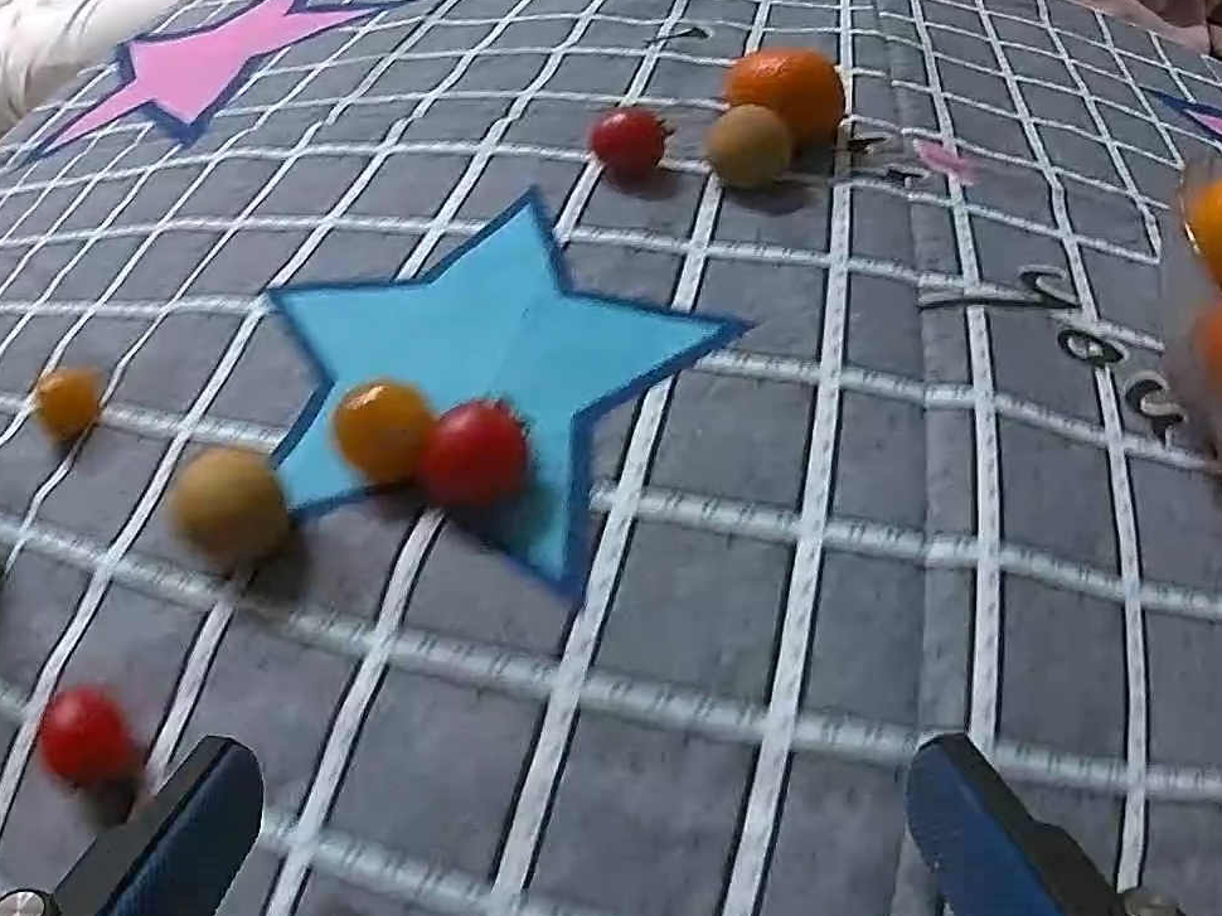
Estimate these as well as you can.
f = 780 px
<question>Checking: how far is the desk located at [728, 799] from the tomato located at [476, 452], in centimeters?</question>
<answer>8.2 centimeters.</answer>
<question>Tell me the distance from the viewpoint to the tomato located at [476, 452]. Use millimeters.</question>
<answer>153 millimeters.</answer>
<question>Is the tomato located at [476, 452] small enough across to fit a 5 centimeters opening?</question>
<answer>Yes.</answer>
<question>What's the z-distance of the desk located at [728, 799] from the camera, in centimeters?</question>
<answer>12.8 centimeters.</answer>
